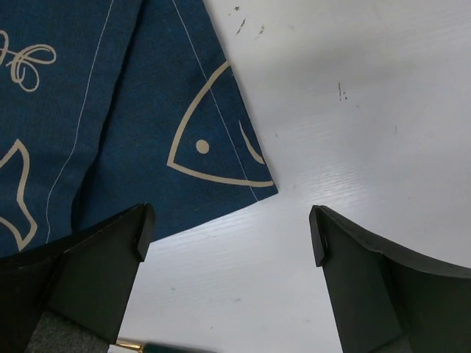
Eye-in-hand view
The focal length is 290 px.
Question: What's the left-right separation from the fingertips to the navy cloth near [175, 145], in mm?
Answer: It's 47 millimeters to the left.

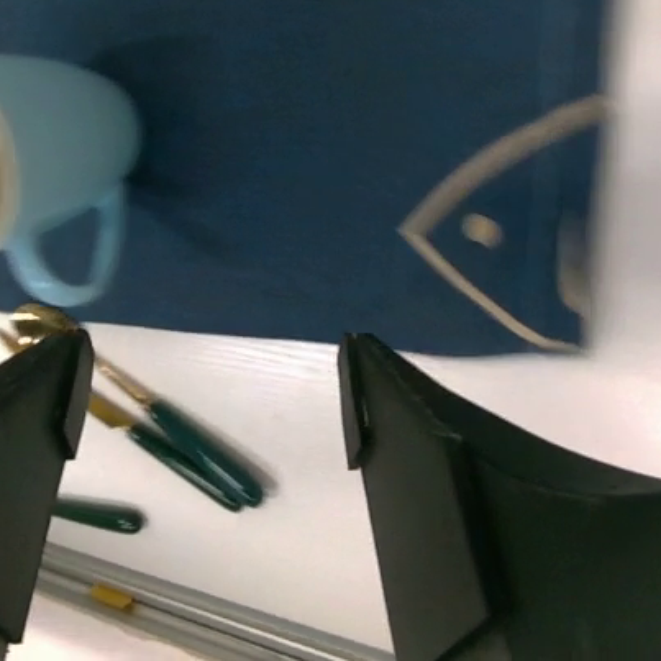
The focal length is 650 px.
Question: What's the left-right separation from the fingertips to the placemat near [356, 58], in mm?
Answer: It's 54 millimeters to the right.

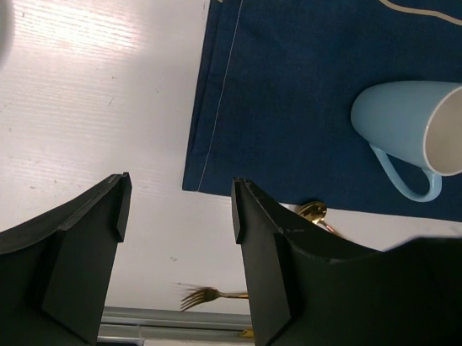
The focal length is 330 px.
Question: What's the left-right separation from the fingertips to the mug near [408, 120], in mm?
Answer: It's 199 millimeters to the right.

